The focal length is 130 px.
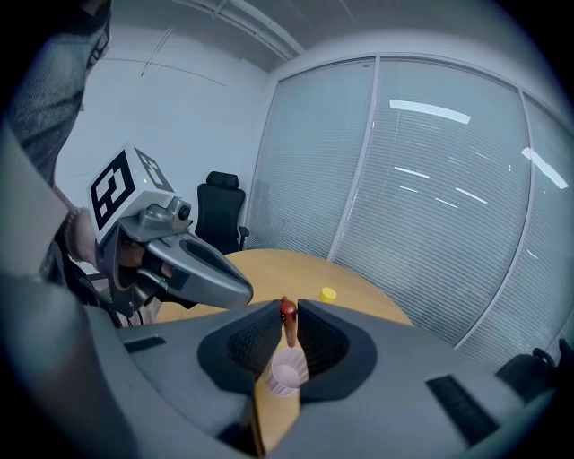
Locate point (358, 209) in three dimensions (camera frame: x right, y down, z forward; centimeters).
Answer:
(44.4, -13.3, 80.0)

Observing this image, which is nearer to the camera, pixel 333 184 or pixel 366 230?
pixel 366 230

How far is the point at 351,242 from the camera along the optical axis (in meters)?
0.847

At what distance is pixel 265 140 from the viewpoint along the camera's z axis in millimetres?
1290

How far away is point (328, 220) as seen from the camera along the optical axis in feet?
3.081

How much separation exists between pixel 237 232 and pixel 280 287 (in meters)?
1.158

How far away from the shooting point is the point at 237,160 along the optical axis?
4.475 ft

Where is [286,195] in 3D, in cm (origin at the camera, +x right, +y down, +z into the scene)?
(-1.6, -30.2, 116.9)

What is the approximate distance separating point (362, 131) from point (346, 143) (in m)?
0.137

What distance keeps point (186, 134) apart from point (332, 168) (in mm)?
1414

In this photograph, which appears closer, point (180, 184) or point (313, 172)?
point (313, 172)

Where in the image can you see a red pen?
[287, 327]

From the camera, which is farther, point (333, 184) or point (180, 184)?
point (180, 184)

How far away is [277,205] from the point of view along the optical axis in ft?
4.084

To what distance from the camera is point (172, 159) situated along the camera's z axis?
100.4 cm

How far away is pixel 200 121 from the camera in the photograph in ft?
3.293

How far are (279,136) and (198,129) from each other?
0.834 meters

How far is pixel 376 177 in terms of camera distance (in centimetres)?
70.5
